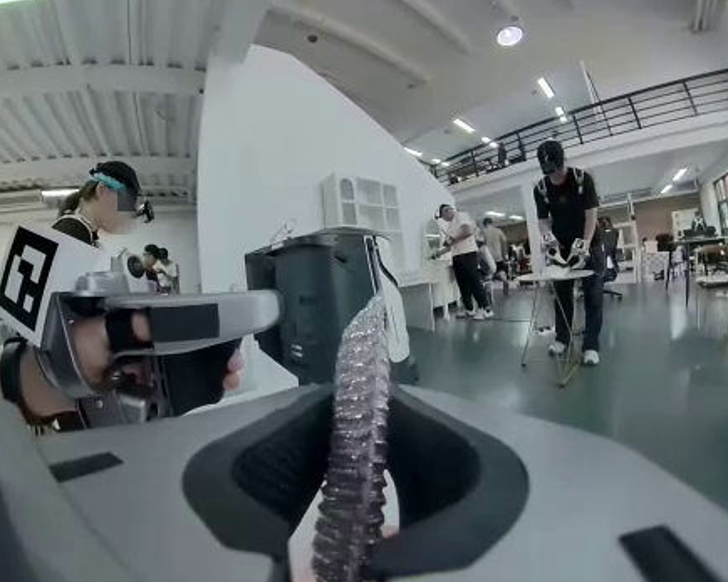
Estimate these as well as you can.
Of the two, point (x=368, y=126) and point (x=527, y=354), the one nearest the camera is point (x=527, y=354).
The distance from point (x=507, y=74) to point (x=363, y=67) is 10.7 feet.
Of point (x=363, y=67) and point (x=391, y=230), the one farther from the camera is point (x=363, y=67).
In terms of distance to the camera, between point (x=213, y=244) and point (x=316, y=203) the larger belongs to point (x=316, y=203).
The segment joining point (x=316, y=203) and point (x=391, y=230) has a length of 3.1 feet.
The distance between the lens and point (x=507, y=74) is 12.8 feet.
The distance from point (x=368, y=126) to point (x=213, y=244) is 8.9 feet.
